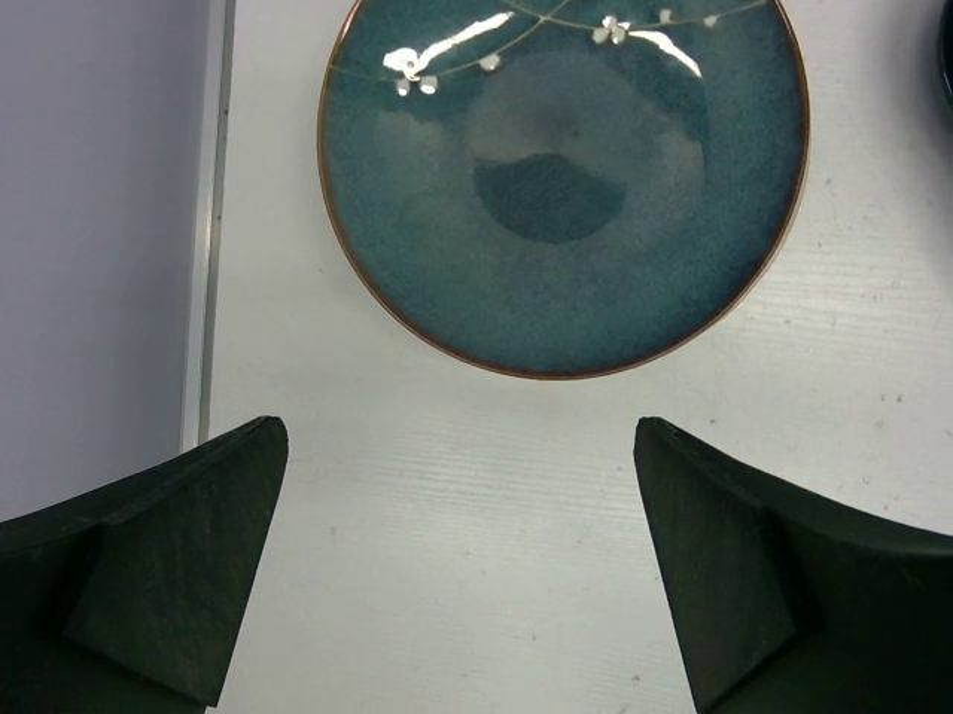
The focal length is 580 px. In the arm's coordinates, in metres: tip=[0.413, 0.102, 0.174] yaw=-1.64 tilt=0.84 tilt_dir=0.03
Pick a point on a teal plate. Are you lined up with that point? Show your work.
Teal plate: pixel (560, 182)
Spot straight below the gripper: (505, 379)
Offset right in the image ~ 0.030 m
Offset up in the image ~ 0.096 m
Image right, in the arm's axes = (cos(yaw), sin(yaw)) = (cos(-1.64), sin(-1.64)) = (-0.069, -0.998)
Image up, in the arm's axes = (-sin(yaw), cos(yaw)) = (0.998, -0.069)
Move = offset right * image right + offset up * image up = 0.030 * (-0.069, -0.998) + 0.096 * (0.998, -0.069) = (0.094, -0.037) m
Target = tip + move = (0.413, 0.102) + (0.094, -0.037) = (0.507, 0.065) m
Length of the move = sqrt(0.094**2 + (-0.037)**2) = 0.101 m
Lined up (within 0.02 m)? 0.101 >= 0.02, so no
